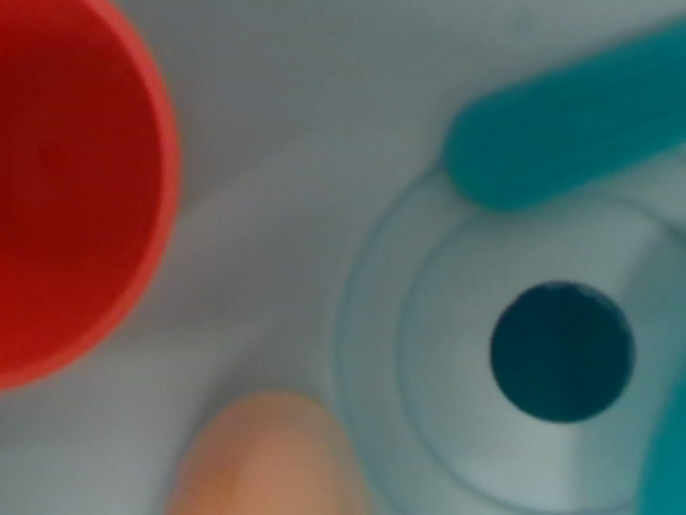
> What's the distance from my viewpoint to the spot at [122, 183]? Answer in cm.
17.6cm
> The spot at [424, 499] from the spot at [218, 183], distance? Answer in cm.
4.8cm
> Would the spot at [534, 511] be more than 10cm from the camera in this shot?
Yes
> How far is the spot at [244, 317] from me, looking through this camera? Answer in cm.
18.2cm
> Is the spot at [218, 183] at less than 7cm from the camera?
No
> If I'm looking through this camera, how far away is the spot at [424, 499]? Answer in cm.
18.6cm
